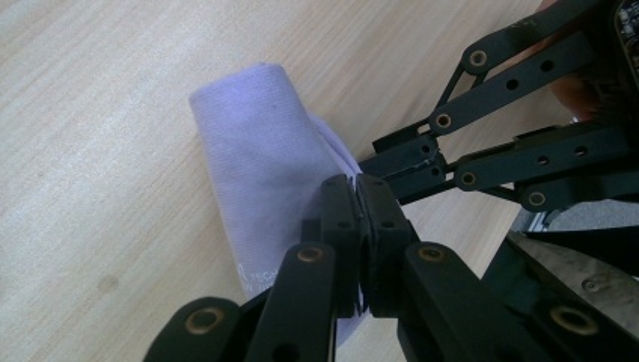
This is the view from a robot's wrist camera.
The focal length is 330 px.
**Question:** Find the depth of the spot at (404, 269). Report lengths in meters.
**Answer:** roughly 0.070 meters

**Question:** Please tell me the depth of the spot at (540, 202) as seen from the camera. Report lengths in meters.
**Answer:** roughly 0.112 meters

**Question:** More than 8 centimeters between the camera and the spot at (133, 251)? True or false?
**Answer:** true

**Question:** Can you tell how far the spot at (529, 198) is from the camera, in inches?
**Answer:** roughly 4.4 inches

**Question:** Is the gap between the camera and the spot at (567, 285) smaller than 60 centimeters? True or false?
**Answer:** true

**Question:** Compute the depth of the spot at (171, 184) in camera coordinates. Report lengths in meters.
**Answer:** roughly 0.124 meters

